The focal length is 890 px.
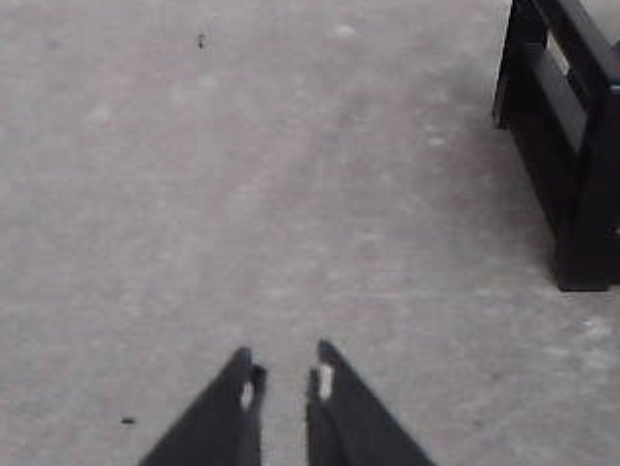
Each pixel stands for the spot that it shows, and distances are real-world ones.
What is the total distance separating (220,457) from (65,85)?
1.162 ft

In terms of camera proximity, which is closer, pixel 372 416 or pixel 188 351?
pixel 372 416

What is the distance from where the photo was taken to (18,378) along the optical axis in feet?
0.90

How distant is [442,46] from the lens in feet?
1.52

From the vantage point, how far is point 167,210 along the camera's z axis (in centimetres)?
34.2

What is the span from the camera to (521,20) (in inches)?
14.57

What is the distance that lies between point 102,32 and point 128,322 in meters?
0.23

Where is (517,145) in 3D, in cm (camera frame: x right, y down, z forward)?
(9.0, -3.8, 38.7)

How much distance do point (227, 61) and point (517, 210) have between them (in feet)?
0.57

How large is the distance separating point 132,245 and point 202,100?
0.11m

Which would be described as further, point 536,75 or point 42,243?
point 536,75

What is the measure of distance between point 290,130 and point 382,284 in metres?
0.11

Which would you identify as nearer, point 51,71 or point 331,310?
point 331,310

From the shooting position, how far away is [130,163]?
36.8cm

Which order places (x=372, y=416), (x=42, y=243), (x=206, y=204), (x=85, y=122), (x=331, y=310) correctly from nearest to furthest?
1. (x=372, y=416)
2. (x=331, y=310)
3. (x=42, y=243)
4. (x=206, y=204)
5. (x=85, y=122)

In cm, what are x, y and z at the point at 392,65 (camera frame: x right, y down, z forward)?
(4.2, -8.5, 44.4)

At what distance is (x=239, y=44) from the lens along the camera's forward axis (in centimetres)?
45.9

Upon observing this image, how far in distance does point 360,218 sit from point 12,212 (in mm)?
134

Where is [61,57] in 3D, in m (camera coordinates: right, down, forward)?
(-0.126, -0.089, 0.442)

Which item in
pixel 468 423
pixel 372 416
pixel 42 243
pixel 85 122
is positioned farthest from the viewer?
pixel 85 122

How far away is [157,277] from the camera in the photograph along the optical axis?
12.25 inches

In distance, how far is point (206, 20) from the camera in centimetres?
48.2

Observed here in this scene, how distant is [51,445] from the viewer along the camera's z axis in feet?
0.83
